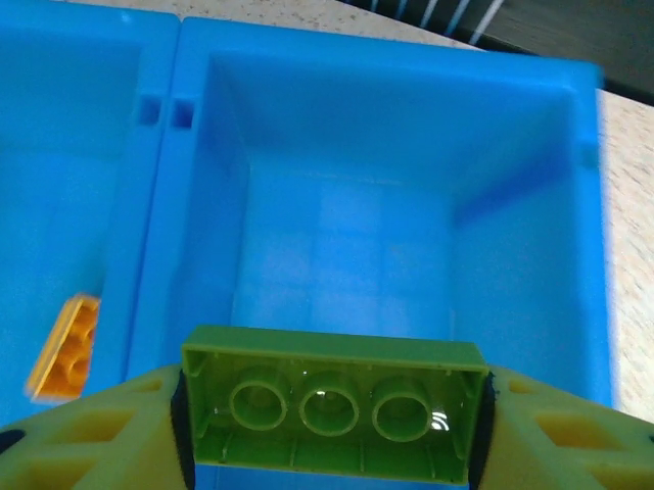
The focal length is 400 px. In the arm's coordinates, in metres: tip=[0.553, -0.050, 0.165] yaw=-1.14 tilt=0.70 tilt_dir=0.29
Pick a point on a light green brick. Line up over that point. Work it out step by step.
Light green brick: at (333, 409)
Going straight down, the gripper lands at: (332, 390)
Gap right in the image ~ 0.000 m
Gap up in the image ~ -0.003 m
Image right, in the arm's axes = (cos(yaw), sin(yaw)) = (cos(-1.14), sin(-1.14)) = (0.418, -0.909)
Image up, in the arm's axes = (-sin(yaw), cos(yaw)) = (0.909, 0.418)
Move = gap right * image right + gap up * image up = 0.000 * (0.418, -0.909) + (-0.003) * (0.909, 0.418) = (-0.003, -0.001) m
New position = tip + move = (0.553, -0.050) + (-0.003, -0.001) = (0.550, -0.051) m
Distance to move = sqrt((-0.003)**2 + (-0.001)**2) = 0.003 m
Lined up before moving (within 0.02 m)? 0.003 < 0.02, so yes
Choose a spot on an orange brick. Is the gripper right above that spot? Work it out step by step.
Orange brick: at (64, 346)
Going straight down, the gripper lands at: (332, 390)
Gap right in the image ~ -0.117 m
Gap up in the image ~ 0.006 m
Image right, in the arm's axes = (cos(yaw), sin(yaw)) = (cos(-1.14), sin(-1.14)) = (0.418, -0.909)
Image up, in the arm's axes = (-sin(yaw), cos(yaw)) = (0.909, 0.418)
Move = gap right * image right + gap up * image up = -0.117 * (0.418, -0.909) + 0.006 * (0.909, 0.418) = (-0.043, 0.109) m
New position = tip + move = (0.553, -0.050) + (-0.043, 0.109) = (0.510, 0.059) m
Distance to move = sqrt((-0.043)**2 + 0.109**2) = 0.117 m
Lined up (within 0.02 m)? 0.117 >= 0.02, so no
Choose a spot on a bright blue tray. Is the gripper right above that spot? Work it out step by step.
Bright blue tray: at (409, 50)
Going straight down, the gripper lands at: (332, 390)
Gap right in the image ~ 0.030 m
Gap up in the image ~ 0.113 m
Image right, in the arm's axes = (cos(yaw), sin(yaw)) = (cos(-1.14), sin(-1.14)) = (0.418, -0.909)
Image up, in the arm's axes = (-sin(yaw), cos(yaw)) = (0.909, 0.418)
Move = gap right * image right + gap up * image up = 0.030 * (0.418, -0.909) + 0.113 * (0.909, 0.418) = (0.115, 0.020) m
New position = tip + move = (0.553, -0.050) + (0.115, 0.020) = (0.668, -0.030) m
Distance to move = sqrt(0.115**2 + 0.020**2) = 0.117 m
Lined up (within 0.02 m)? 0.117 >= 0.02, so no
